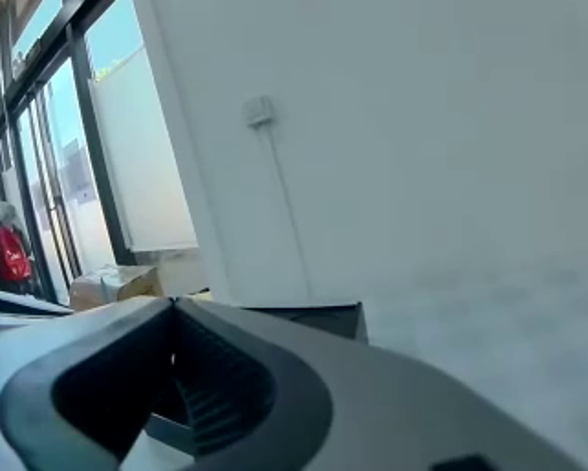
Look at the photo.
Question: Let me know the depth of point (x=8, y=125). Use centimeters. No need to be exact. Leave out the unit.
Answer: 169

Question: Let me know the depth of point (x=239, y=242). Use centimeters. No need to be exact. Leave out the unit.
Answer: 96

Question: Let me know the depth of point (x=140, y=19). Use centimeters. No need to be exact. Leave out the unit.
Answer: 77

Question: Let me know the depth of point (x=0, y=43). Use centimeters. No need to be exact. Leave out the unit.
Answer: 150

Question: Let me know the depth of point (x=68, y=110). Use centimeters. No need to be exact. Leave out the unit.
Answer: 144

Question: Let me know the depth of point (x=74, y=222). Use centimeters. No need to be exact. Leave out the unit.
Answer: 174

